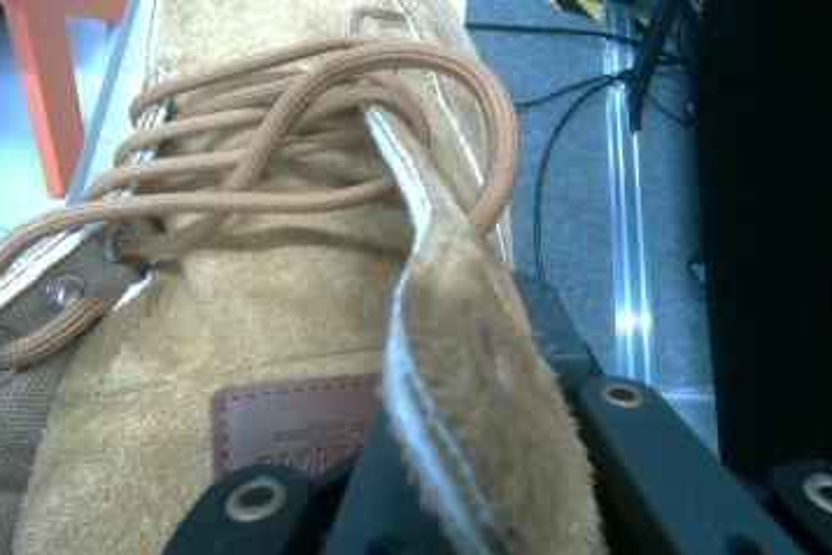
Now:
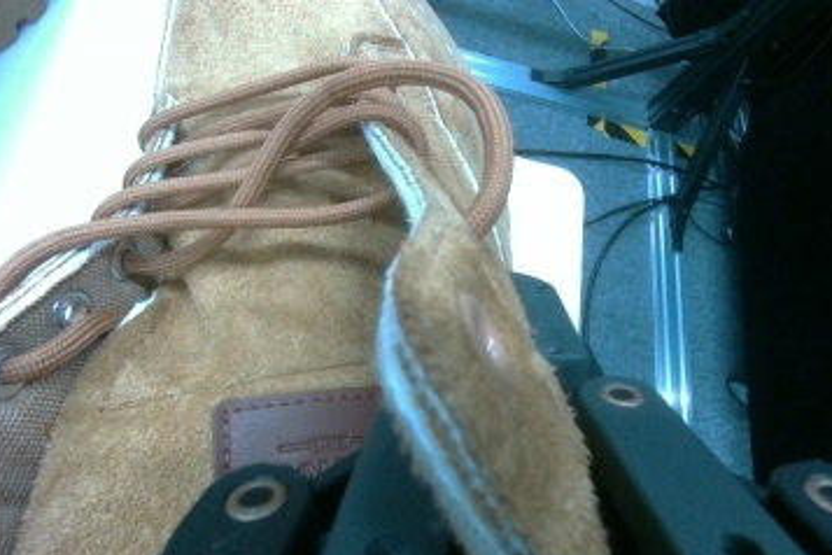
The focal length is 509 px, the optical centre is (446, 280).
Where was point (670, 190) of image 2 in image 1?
[627, 65]
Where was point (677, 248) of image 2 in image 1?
[634, 127]
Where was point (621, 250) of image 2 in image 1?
[574, 130]
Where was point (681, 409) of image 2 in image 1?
[640, 293]
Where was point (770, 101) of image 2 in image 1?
out of view
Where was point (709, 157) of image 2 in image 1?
[667, 21]
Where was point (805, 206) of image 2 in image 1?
[765, 59]
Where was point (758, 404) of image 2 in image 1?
[717, 280]
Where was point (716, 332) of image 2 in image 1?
[676, 214]
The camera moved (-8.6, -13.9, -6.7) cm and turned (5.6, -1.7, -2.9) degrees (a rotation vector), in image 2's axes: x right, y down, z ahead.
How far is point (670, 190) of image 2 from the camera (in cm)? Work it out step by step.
Match in image 1: (627, 65)
Lens distortion: small
With the camera's turn undone = (627, 65) rotated by (-5.6, 1.7, 2.9) degrees = (647, 129)
Disparity in y = 129 - 190 = -61 px
Pixels from centre = 129 - 280 = -151 px
Depth = (focal length × move down - pixels from centre × move ahead) / disparity = (509 × (-13.9) - (-151) × (-6.7)) / (-61) = (-7075.1 - 1011.7) / (-61) = -8086.8 / (-61) = 132.6 cm
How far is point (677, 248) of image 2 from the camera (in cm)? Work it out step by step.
Match in image 1: (634, 127)
Lens distortion: small
With the camera's turn undone = (634, 127) rotated by (-5.6, 1.7, 2.9) degrees = (653, 188)
Disparity in y = 188 - 248 = -60 px
Pixels from centre = 188 - 280 = -92 px
Depth = (focal length × move down - pixels from centre × move ahead) / disparity = (509 × (-13.9) - (-92) × (-6.7)) / (-60) = (-7075.1 - 616.4) / (-60) = -7691.5 / (-60) = 128.2 cm
